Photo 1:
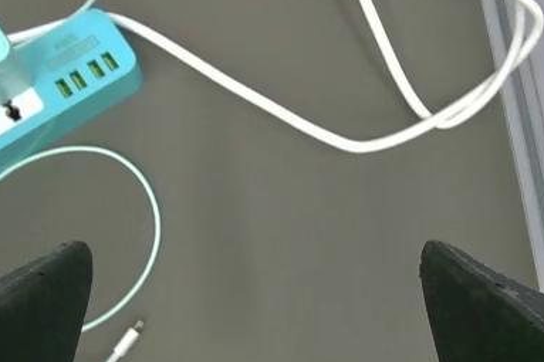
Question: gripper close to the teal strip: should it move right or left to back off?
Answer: Right.

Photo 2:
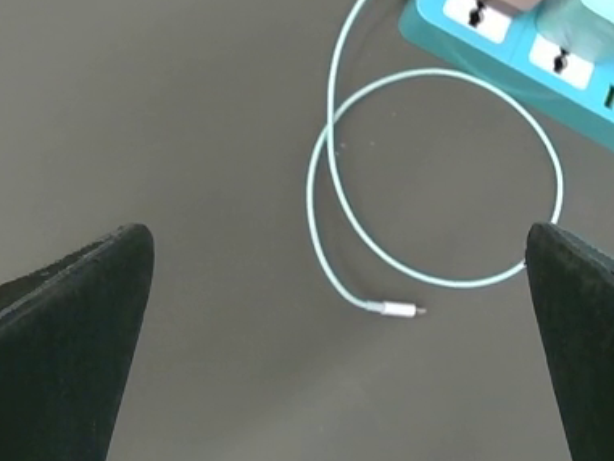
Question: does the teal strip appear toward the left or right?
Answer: Right.

